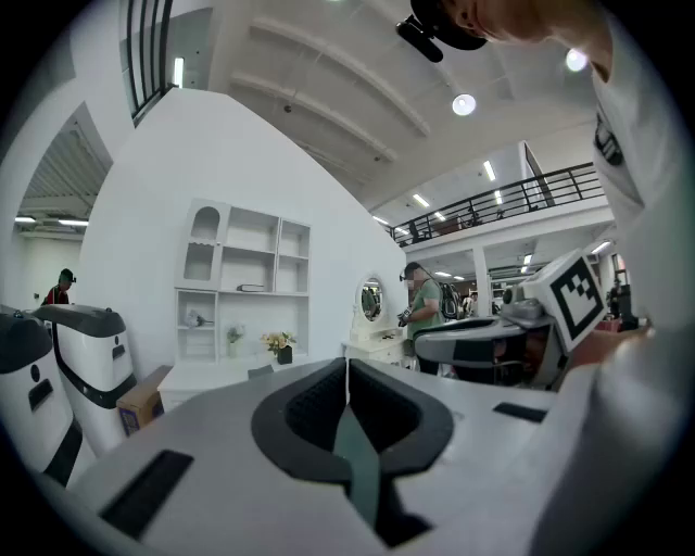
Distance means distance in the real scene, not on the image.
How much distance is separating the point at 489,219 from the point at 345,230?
13.414 feet

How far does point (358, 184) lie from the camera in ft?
20.733

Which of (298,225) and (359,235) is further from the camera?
(359,235)

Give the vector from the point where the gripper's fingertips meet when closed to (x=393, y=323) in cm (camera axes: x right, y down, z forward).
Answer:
(68.9, 62.4, 228.1)

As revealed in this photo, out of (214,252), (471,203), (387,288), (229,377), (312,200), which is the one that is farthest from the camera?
(471,203)

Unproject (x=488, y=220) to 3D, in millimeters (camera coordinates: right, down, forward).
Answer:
(3693, -1519, 3408)

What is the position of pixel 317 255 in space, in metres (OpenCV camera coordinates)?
(-0.325, -0.247, 1.740)

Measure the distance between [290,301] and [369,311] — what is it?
1.076 metres

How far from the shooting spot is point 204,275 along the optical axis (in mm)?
899

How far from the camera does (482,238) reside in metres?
3.309

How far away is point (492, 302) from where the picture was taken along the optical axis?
3147mm

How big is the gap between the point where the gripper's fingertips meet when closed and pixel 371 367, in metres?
0.020

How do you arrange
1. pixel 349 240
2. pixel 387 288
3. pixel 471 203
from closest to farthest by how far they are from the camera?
pixel 349 240
pixel 387 288
pixel 471 203

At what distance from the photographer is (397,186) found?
5.279m

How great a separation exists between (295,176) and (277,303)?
4.680ft

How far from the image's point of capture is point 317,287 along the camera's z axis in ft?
5.566

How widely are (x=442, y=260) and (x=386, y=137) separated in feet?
14.917

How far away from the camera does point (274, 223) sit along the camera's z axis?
1.357 m

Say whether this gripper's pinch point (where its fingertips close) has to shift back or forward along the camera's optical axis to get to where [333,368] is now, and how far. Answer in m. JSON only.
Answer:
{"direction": "back", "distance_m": 0.021}

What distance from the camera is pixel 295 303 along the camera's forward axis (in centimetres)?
154.4

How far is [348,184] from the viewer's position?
6.017m

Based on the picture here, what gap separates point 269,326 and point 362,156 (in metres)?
6.214

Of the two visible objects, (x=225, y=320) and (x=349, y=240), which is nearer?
(x=225, y=320)

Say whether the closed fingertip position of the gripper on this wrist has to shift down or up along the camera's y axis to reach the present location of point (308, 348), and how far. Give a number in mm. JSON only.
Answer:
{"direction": "down", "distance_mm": 541}

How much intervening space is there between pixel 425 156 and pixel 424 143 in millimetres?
575

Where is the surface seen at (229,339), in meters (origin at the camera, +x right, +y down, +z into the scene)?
(-0.887, 0.458, 1.037)

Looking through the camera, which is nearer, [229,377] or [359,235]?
[229,377]
